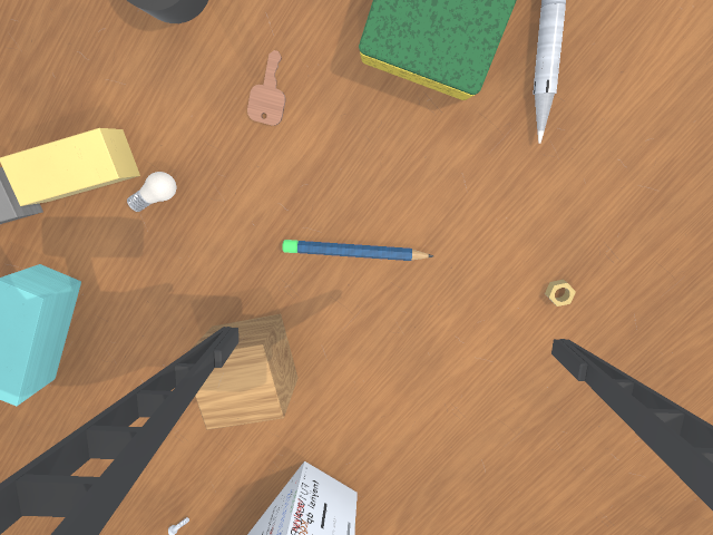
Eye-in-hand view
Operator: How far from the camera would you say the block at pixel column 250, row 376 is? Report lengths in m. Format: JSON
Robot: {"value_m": 0.284}
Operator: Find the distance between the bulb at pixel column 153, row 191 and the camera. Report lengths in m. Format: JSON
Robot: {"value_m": 0.291}
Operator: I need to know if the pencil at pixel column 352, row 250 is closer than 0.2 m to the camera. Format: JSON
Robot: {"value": false}
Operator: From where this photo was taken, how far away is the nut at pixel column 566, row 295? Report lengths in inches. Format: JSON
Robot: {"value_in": 12.2}
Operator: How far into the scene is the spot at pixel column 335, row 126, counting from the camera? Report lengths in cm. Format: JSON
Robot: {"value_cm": 29.3}
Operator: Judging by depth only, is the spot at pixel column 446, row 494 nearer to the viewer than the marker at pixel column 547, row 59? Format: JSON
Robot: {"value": false}
